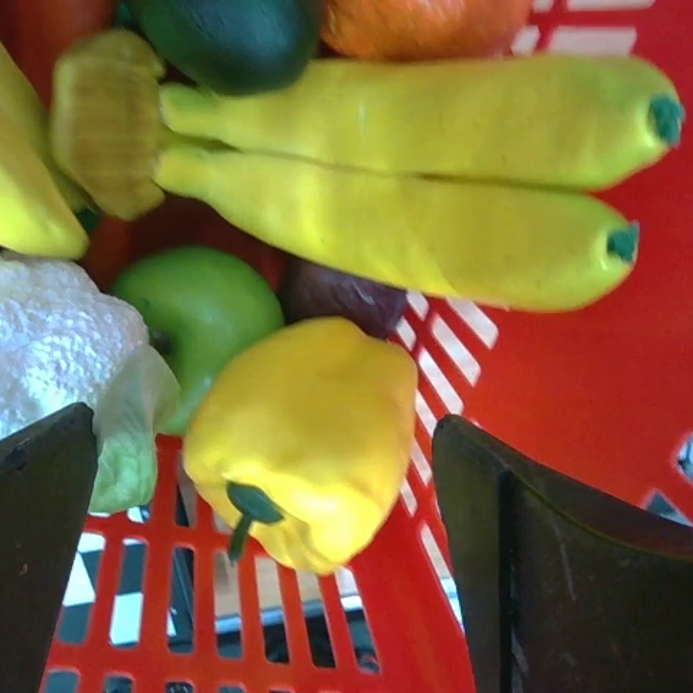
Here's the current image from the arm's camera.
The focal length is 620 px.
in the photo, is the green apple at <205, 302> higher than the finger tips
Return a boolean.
True.
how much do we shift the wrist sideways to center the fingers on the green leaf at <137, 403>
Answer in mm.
Roughly 34 millimetres left.
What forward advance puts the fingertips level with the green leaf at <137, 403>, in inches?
Around 0.5 inches forward.
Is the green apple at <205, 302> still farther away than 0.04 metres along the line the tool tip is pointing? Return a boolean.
true
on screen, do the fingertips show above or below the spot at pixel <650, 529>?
In the photo, the fingertips are above the spot at pixel <650, 529>.
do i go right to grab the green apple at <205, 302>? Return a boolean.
false
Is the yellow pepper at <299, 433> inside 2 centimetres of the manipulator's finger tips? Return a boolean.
false
